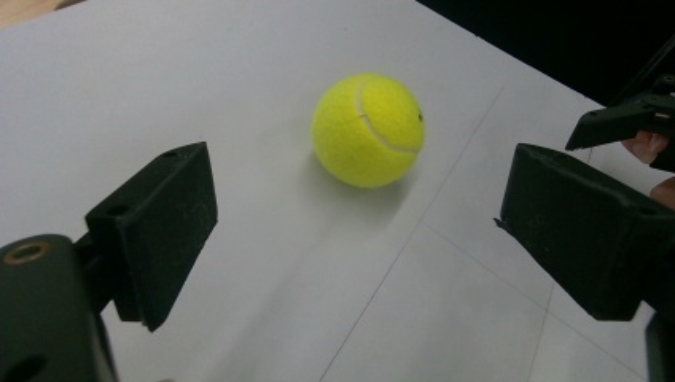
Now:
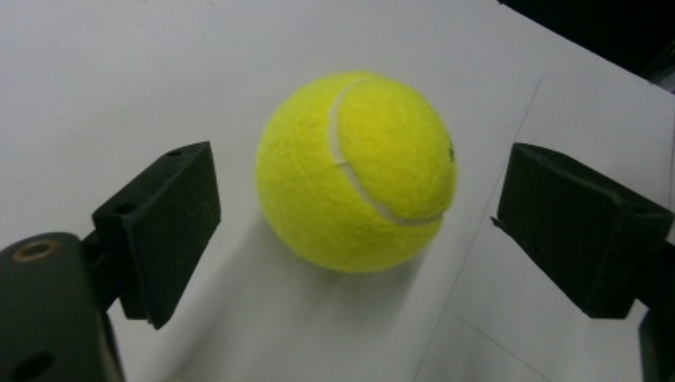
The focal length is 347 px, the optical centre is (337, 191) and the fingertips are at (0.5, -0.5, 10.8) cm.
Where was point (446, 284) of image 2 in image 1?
[422, 208]
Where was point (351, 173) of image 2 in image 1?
[366, 120]
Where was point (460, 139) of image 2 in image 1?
[437, 126]
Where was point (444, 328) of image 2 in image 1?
[420, 232]
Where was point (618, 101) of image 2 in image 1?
[558, 107]
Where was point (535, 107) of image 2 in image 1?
[494, 108]
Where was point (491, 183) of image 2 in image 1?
[456, 153]
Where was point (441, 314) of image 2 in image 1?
[417, 224]
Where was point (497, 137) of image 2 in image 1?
[463, 126]
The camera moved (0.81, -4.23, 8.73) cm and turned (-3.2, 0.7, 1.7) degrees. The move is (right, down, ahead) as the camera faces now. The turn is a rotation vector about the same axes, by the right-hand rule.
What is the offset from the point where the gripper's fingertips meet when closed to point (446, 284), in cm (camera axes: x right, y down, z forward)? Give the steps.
Match in image 1: (422, 208)
Lens distortion: small
Corrected for the turn = (422, 208) rotated by (3.2, -0.7, -1.7) degrees = (418, 186)
Shift in y = 186 - 284 = -98 px
Pixels from centre = 186 - 191 = -5 px
Depth = (focal length * move down - pixels from centre * move ahead) / shift = (347 * (-4.23) - (-5) * 8.73) / (-98) = (-1467.81 - (-43.65)) / (-98) = -1424.16 / (-98) = 14.5 cm
Right of the camera = (x - centre x) * depth / focal length = (446 - 337) * 14.5 / 347 = 4.6 cm
Down from the camera = (y - centre y) * depth / focal length = (284 - 191) * 14.5 / 347 = 3.9 cm
Offset = (right, down, depth) - fingertips = (4.6, 3.9, 14.5) - (0.5, -0.5, 10.8) = (4.1, 4.4, 3.7) cm
If I closed now, would that point be between the fingertips? no
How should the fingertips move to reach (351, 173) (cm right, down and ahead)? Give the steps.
Match in image 1: (366, 120)
Lens distortion: small
Corrected for the turn = (366, 120) rotated by (3.2, -0.7, -1.7) degrees = (360, 99)
Shift in y = 99 - 173 = -74 px
Pixels from centre = 99 - 191 = -92 px
Depth = (focal length * move down - pixels from centre * move ahead) / shift = (347 * (-4.23) - (-92) * 8.73) / (-74) = (-1467.81 - (-803.16)) / (-74) = -664.65 / (-74) = 9.0 cm
Right of the camera = (x - centre x) * depth / focal length = (351 - 337) * 9.0 / 347 = 0.4 cm
Down from the camera = (y - centre y) * depth / focal length = (173 - 191) * 9.0 / 347 = -0.5 cm
Offset = (right, down, depth) - fingertips = (0.4, -0.5, 9.0) - (0.5, -0.5, 10.8) = (-0.1, 0.0, -1.8) cm
If I closed now, would that point be between the fingertips? yes
